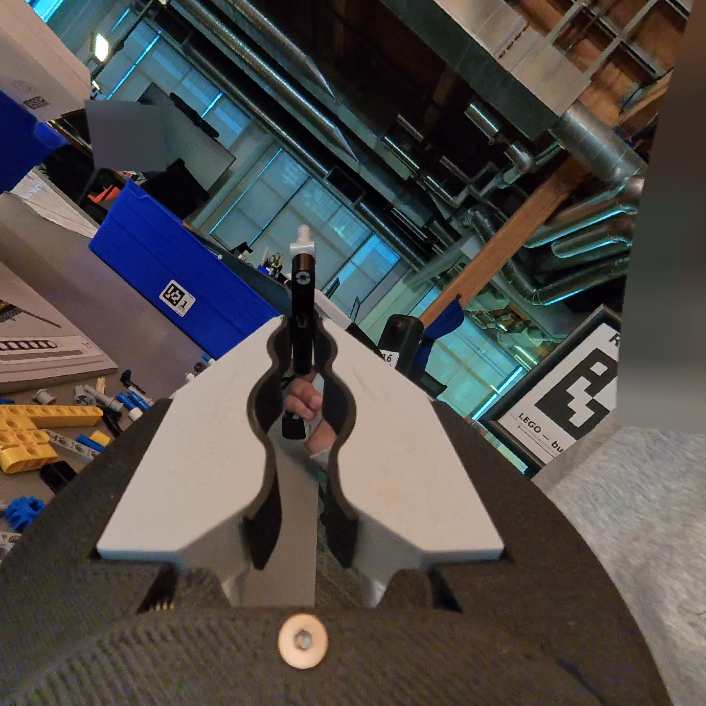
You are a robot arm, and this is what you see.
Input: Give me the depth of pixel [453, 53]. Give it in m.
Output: 2.651 m
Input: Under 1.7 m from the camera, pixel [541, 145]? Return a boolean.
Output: false
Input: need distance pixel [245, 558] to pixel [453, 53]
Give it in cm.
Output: 324.4 cm
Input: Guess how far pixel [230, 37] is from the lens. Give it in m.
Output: 4.869 m
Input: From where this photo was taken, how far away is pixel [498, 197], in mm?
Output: 4213 mm
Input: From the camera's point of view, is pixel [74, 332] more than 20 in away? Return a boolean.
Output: false
